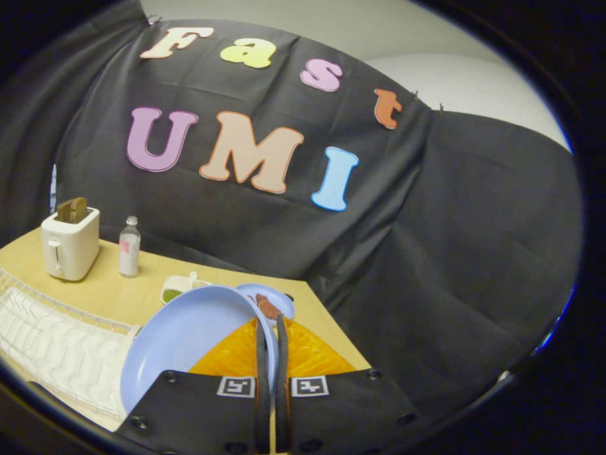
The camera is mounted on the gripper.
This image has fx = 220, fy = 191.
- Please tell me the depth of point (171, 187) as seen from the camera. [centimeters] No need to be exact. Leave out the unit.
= 76
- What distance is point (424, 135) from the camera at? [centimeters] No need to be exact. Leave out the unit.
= 109
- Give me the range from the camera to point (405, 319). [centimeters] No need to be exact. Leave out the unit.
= 88
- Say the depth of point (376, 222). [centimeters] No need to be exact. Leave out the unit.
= 109
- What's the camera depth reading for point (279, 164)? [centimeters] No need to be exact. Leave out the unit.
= 90
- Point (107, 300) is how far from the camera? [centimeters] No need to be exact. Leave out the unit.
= 35
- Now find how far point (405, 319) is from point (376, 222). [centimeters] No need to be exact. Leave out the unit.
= 58
